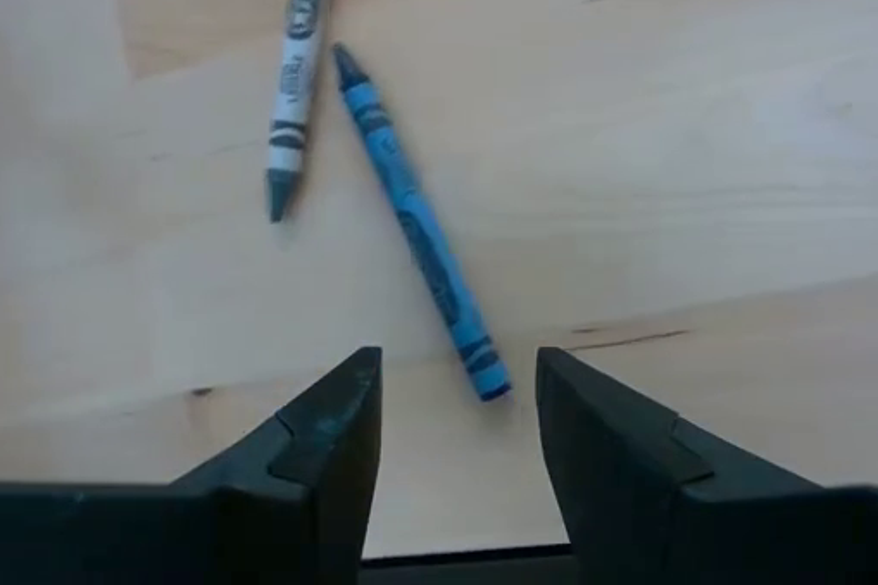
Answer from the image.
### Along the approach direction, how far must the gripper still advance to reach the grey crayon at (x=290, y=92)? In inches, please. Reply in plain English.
Along the tool axis, the grey crayon at (x=290, y=92) sits beyond the tool tip by 1.9 in.

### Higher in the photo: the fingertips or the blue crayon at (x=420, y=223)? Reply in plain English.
The blue crayon at (x=420, y=223) is higher in the photo.

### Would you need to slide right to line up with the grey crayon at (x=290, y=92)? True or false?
false

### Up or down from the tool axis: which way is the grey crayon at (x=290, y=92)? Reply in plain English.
For pointing at the grey crayon at (x=290, y=92), the required vertical shift in the gripper's frame is up.

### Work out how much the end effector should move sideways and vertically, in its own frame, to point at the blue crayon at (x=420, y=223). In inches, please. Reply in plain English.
To center the blue crayon at (x=420, y=223) on the tool axis, the gripper moves 0.3 in left and 0.9 in up.

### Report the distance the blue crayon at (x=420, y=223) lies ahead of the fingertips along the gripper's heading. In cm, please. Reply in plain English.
The forward offset of the blue crayon at (x=420, y=223) from the gripper's fingertips along the tool axis is 3.2 cm.

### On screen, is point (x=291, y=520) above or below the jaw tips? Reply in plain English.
Point (x=291, y=520) appears below the jaw tips in the photo.

